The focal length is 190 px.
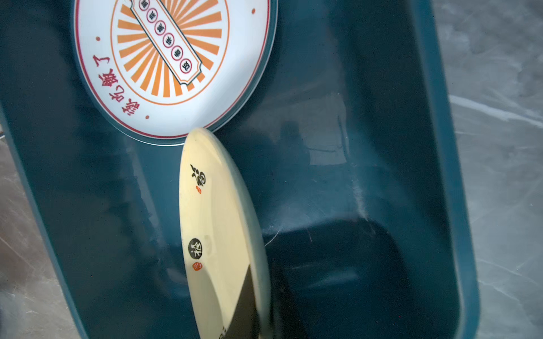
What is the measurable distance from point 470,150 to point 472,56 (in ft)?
0.20

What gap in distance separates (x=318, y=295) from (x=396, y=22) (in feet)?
0.56

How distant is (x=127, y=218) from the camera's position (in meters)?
0.18

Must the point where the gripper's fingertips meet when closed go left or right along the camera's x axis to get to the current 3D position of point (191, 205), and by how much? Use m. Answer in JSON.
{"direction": "left", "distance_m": 0.064}

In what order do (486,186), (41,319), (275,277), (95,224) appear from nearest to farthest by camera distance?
(275,277)
(486,186)
(95,224)
(41,319)

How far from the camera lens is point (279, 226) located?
167 millimetres

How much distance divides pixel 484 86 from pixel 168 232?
0.28 metres

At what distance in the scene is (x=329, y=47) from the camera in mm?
142

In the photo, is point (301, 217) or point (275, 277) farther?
point (301, 217)

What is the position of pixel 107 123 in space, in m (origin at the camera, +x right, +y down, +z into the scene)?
(-0.152, -0.036, 0.184)

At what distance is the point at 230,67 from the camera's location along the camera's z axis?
14.2 cm

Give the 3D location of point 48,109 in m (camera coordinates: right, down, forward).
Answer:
(-0.169, -0.040, 0.148)

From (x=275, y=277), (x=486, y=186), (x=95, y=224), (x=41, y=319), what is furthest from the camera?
(x=41, y=319)

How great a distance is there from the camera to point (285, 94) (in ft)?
0.50

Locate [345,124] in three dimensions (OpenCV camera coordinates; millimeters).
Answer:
(61, -29, 145)

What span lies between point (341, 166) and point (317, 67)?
7.4 cm

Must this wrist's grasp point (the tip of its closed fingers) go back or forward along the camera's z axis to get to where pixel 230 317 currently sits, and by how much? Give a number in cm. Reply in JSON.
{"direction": "forward", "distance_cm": 4.3}

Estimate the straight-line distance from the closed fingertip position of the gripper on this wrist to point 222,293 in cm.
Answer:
7.6

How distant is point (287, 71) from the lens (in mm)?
151

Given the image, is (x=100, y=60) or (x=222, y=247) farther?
(x=100, y=60)

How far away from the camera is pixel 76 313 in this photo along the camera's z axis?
0.14m

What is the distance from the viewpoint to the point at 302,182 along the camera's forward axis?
158 mm

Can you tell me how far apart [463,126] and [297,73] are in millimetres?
125

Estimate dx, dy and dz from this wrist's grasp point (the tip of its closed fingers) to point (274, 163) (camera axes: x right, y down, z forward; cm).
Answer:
(0.9, -5.1, 6.7)

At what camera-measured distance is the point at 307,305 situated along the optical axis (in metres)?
0.15

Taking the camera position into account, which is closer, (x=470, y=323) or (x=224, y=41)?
(x=470, y=323)

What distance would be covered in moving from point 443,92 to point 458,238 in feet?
0.19
